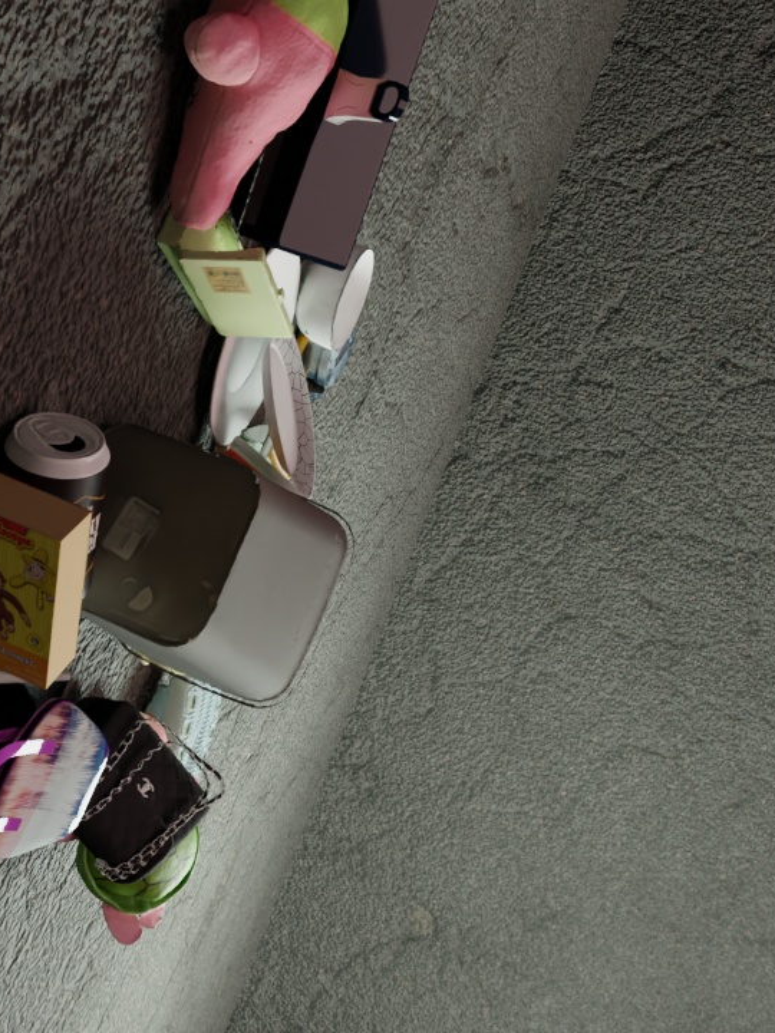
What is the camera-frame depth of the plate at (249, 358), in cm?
128.8
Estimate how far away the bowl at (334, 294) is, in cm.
139.4
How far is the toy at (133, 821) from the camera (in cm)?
133.7
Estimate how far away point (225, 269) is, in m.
1.038
